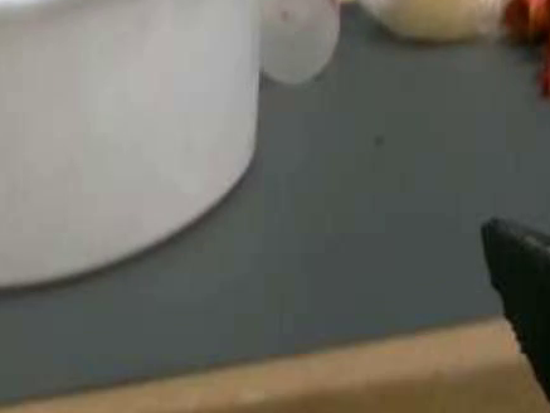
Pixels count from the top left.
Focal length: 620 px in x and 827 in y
Tell me the distance between the bowl near <59, 91> and pixel <64, 205>. Report lengths in centimeters. 3.7 cm.
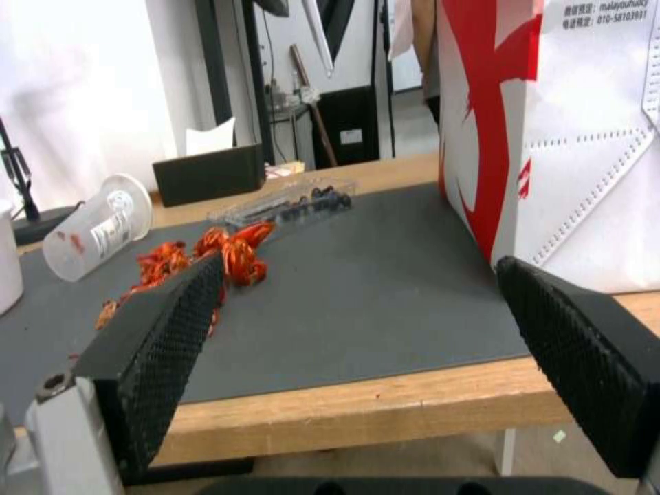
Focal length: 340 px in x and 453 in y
Tell me the distance between the takeout bag near <585, 137> and pixel <458, 253>. Report lengths in centimeters. 14.7 cm.
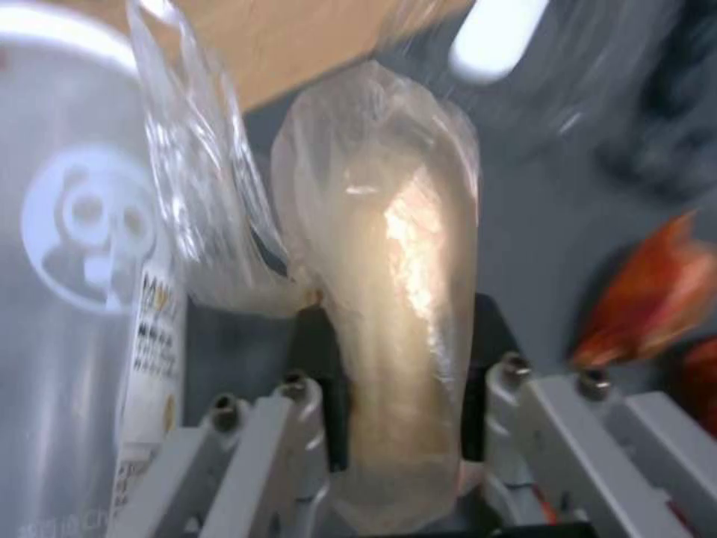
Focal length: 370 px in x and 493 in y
Tell me the distance between pixel <663, 344> and pixel <195, 412>. Report lengths in centimeters. 18.5 cm.
